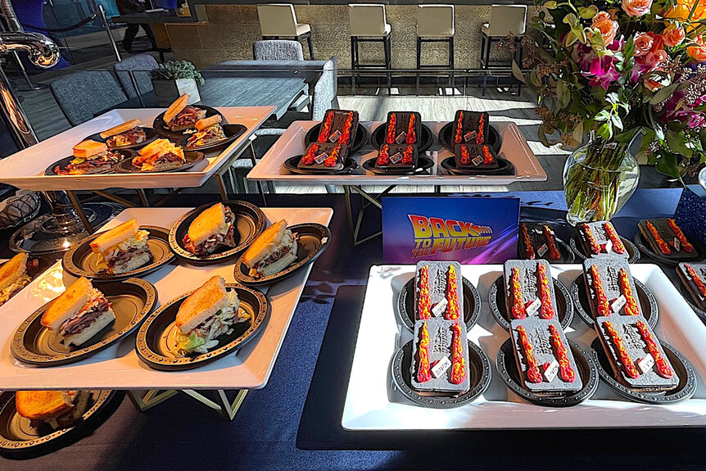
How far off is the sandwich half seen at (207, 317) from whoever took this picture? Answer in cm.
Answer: 71.8
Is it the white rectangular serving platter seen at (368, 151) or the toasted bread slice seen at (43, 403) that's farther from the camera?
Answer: white rectangular serving platter
